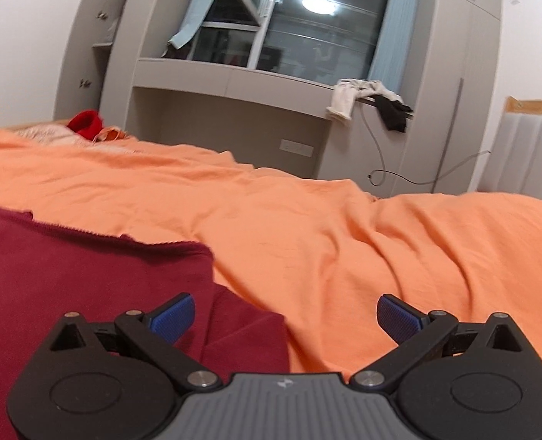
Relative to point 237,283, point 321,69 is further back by 189.9 cm.
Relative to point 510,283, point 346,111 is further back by 116.9 cm.
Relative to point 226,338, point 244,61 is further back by 193.2 cm.
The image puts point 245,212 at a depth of 38.0 cm.
